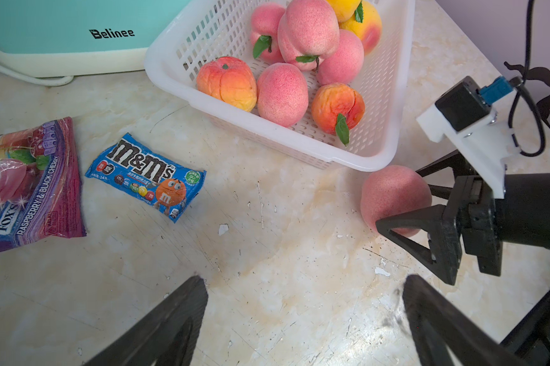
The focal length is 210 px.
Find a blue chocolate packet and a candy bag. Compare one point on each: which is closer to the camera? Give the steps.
Blue chocolate packet: pixel (140, 172), depth ~ 24.3 cm
Candy bag: pixel (53, 186), depth ~ 21.6 cm
Comparison: 21.6 < 24.3
Answer: candy bag
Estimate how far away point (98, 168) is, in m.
0.239
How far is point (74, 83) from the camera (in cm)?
28.2
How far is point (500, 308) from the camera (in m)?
0.282
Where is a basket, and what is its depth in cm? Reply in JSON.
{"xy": [205, 34], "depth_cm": 25.5}
